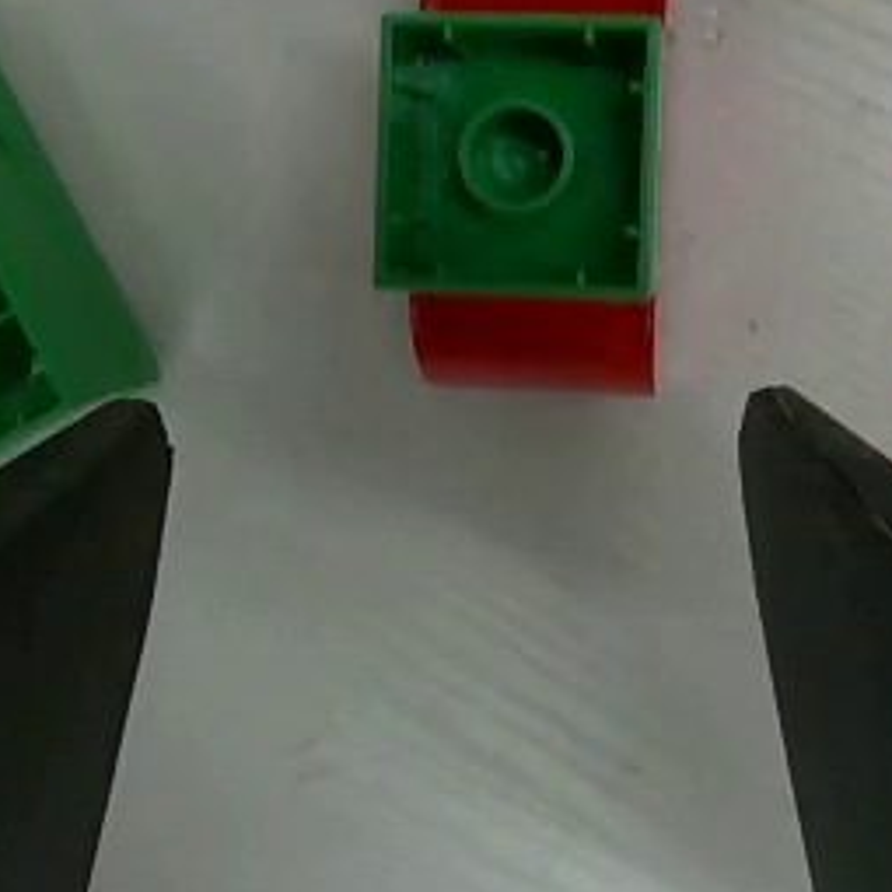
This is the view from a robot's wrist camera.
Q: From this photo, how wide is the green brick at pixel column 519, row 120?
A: Approximately 3.1 cm
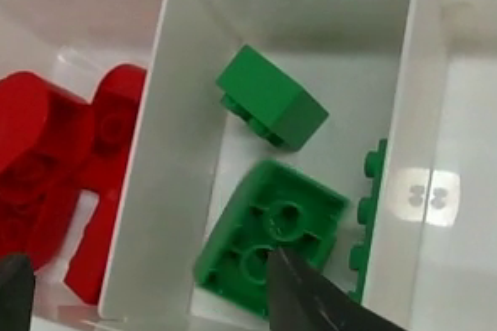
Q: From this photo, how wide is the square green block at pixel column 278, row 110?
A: Approximately 2.3 cm
